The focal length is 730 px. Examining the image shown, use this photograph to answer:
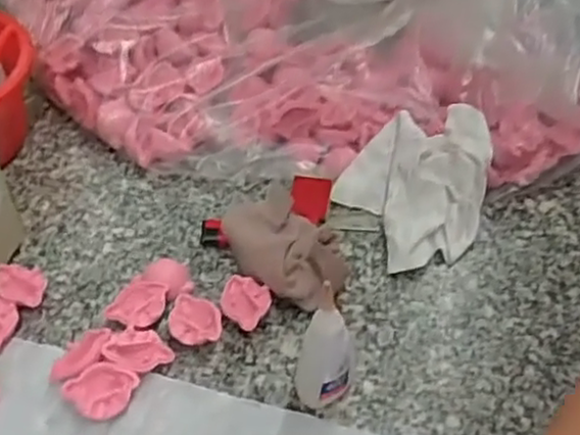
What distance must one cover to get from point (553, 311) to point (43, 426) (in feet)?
0.98

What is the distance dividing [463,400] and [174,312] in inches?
6.62

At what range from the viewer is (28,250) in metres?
0.47

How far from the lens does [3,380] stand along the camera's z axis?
39.4 centimetres

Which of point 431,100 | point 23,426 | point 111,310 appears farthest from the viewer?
point 431,100

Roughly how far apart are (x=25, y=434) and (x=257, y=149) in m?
0.23

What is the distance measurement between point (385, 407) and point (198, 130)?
0.23 meters

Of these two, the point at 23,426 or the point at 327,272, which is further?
the point at 327,272

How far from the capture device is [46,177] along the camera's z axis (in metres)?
0.52

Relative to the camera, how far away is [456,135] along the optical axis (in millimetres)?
472

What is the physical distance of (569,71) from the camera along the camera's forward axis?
51.6cm

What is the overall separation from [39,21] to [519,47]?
1.195ft

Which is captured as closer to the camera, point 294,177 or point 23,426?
point 23,426

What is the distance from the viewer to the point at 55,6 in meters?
0.55

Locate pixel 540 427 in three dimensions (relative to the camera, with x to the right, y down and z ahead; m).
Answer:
(0.132, 0.111, 0.383)

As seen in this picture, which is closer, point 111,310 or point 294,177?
point 111,310

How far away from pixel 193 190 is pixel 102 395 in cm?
17.0

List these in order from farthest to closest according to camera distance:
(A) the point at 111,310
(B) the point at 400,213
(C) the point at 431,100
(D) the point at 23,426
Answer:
(C) the point at 431,100 → (B) the point at 400,213 → (A) the point at 111,310 → (D) the point at 23,426

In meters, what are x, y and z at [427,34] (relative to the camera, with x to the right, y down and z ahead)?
(0.104, -0.138, 0.548)

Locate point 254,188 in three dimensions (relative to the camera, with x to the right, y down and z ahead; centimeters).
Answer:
(-2.5, -2.0, 50.7)

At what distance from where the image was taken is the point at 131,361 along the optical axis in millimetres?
397

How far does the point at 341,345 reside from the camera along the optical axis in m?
0.36

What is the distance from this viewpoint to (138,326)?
0.41 m
